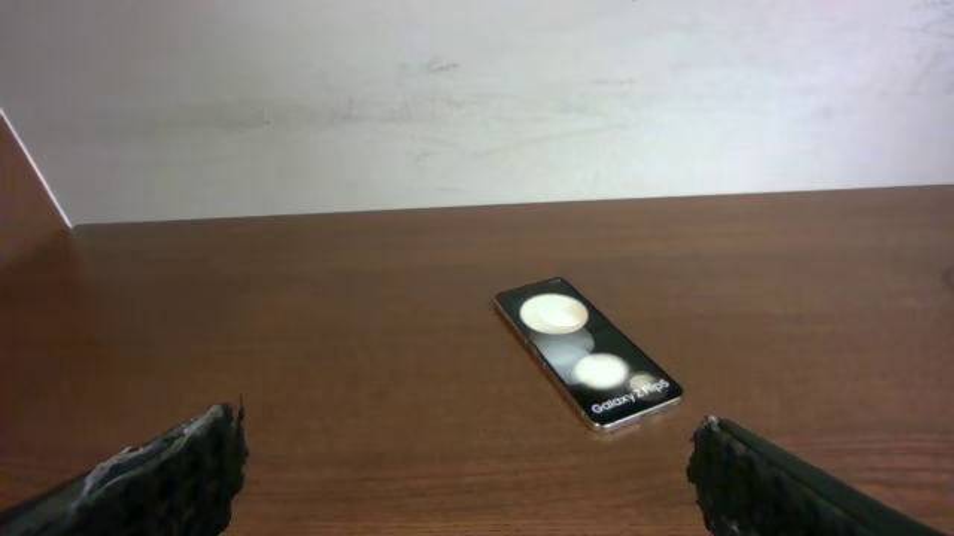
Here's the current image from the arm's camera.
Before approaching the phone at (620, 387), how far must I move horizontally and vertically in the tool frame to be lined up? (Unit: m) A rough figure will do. Go 0.10 meters to the right and 0.15 meters down.
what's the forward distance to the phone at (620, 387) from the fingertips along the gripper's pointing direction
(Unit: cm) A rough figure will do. The phone at (620, 387) is 20 centimeters ahead.
